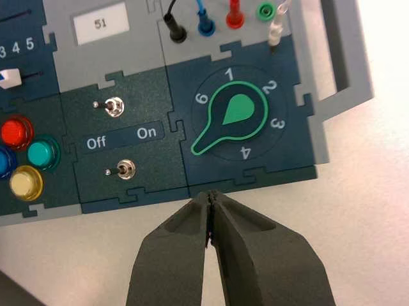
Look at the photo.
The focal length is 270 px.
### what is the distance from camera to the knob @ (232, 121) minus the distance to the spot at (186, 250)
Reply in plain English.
Looks like 4.7 inches.

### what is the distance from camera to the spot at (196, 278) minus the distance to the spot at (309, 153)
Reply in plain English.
Looks like -5.5 inches.

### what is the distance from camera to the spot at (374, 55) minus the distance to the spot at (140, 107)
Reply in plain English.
Looks like 2.0 inches.

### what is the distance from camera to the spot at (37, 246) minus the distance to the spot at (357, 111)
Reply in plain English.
Looks like 2.4 inches.

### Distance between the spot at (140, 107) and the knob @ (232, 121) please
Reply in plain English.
Straight line: 3.2 inches.

